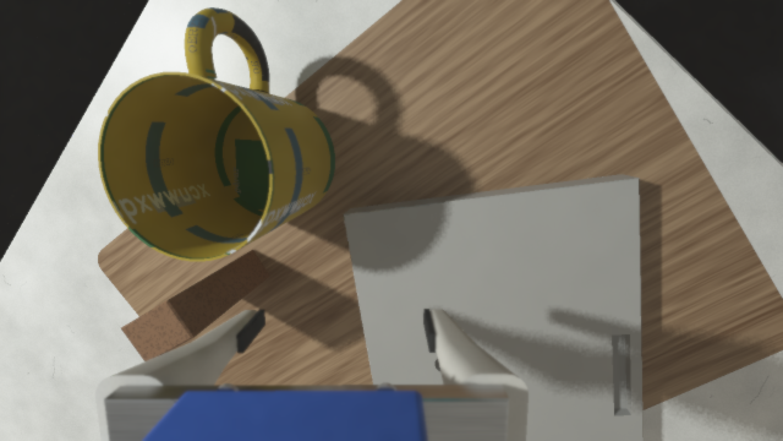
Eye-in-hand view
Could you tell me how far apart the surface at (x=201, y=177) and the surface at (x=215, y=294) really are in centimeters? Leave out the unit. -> 6.4
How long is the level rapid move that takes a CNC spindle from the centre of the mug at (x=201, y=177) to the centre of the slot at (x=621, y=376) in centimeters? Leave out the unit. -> 22.8
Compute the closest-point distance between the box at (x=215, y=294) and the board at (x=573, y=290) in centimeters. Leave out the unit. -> 6.0
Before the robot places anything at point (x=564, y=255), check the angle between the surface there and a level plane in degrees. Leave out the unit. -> 0
